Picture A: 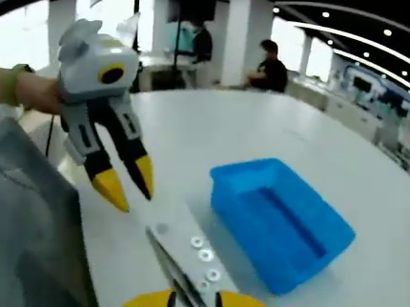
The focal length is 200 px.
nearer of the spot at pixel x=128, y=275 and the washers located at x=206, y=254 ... The spot at pixel x=128, y=275
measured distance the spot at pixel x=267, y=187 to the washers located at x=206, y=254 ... 15.6 cm
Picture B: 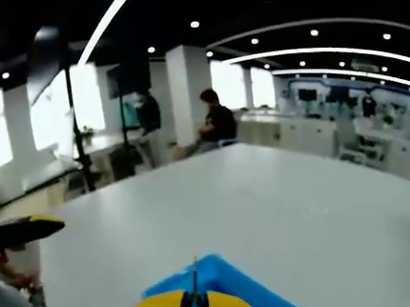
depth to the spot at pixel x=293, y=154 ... 97.0 cm
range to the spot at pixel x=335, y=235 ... 34.4 cm
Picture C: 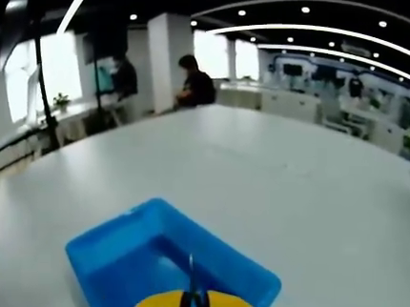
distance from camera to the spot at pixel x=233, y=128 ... 72.2 cm
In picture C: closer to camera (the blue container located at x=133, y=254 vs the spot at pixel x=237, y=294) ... The spot at pixel x=237, y=294
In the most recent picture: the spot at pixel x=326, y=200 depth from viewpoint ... 30.6 cm
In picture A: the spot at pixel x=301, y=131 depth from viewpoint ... 60.6 cm
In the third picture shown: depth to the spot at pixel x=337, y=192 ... 32.9 cm
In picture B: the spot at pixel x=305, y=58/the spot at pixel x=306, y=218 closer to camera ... The spot at pixel x=306, y=218
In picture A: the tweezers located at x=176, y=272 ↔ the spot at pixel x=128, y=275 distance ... 5.1 cm
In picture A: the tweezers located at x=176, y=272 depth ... 17.4 cm
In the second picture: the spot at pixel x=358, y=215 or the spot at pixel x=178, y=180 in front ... The spot at pixel x=358, y=215
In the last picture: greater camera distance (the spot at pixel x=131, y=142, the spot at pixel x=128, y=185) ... The spot at pixel x=131, y=142
